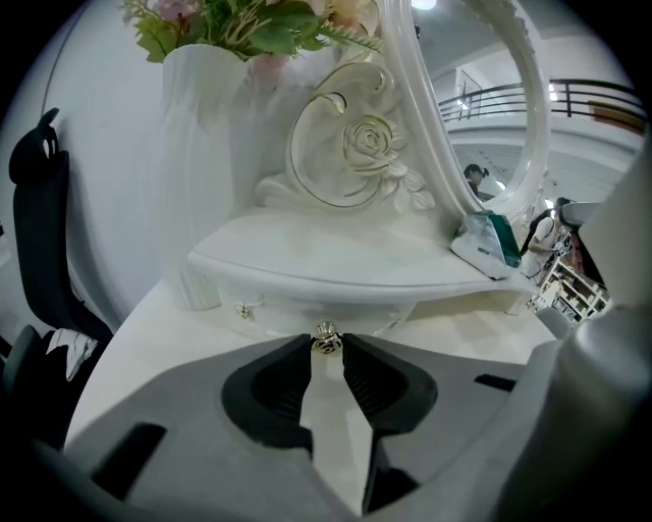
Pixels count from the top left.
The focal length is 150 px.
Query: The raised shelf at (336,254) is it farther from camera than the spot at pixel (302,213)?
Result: No
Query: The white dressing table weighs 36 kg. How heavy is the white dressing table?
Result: The white dressing table weighs 36 kg.
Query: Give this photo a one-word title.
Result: Vanity
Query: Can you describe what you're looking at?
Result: A black-jawed gripper is in front of a white dressing table with a carved rose decoration, a framed mirror, and a white vase of flowers, with a black office chair off to the left.
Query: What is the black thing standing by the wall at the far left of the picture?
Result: It is a black office chair with a headrest.
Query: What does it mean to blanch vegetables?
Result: Boil them briefly, then chill in ice water
